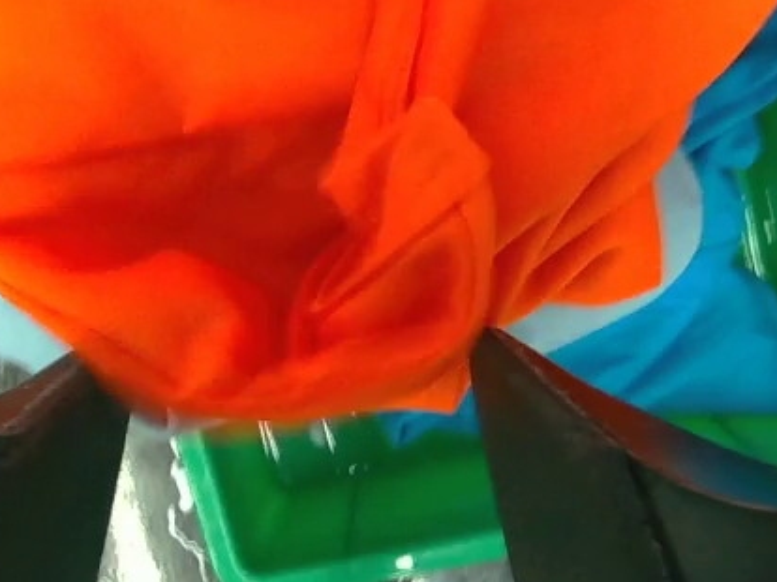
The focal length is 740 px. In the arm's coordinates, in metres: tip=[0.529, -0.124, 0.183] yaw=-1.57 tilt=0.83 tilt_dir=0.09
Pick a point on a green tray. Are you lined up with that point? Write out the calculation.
Green tray: at (321, 511)
Spot straight below the gripper: (300, 342)
Gap right in the image ≈ -0.009 m (measured parallel to the ground, though from here the point appears right of the landing spot)
Gap up in the image ≈ -0.095 m
Image right, in the arm's axes = (cos(yaw), sin(yaw)) = (cos(-1.57), sin(-1.57)) = (0.001, -1.000)
Image up, in the arm's axes = (-sin(yaw), cos(yaw)) = (1.000, 0.001)
Move = gap right * image right + gap up * image up = -0.009 * (0.001, -1.000) + (-0.095) * (1.000, 0.001) = (-0.095, 0.009) m
New position = tip + move = (0.529, -0.124) + (-0.095, 0.009) = (0.434, -0.115) m
Distance to move = sqrt((-0.095)^2 + 0.009^2) = 0.095 m
Lined up (within 0.02 m)? 0.095 >= 0.02, so no
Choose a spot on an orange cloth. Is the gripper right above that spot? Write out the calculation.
Orange cloth: at (321, 77)
Spot straight below the gripper: (300, 342)
Gap right in the image ≈ 0.006 m
Gap up in the image ≈ 0.051 m
Image right, in the arm's axes = (cos(yaw), sin(yaw)) = (cos(-1.57), sin(-1.57)) = (0.001, -1.000)
Image up, in the arm's axes = (-sin(yaw), cos(yaw)) = (1.000, 0.001)
Move = gap right * image right + gap up * image up = 0.006 * (0.001, -1.000) + 0.051 * (1.000, 0.001) = (0.051, -0.006) m
New position = tip + move = (0.529, -0.124) + (0.051, -0.006) = (0.580, -0.130) m
Distance to move = sqrt(0.051^2 + (-0.006)^2) = 0.051 m
Lined up (within 0.02 m)? 0.051 >= 0.02, so no
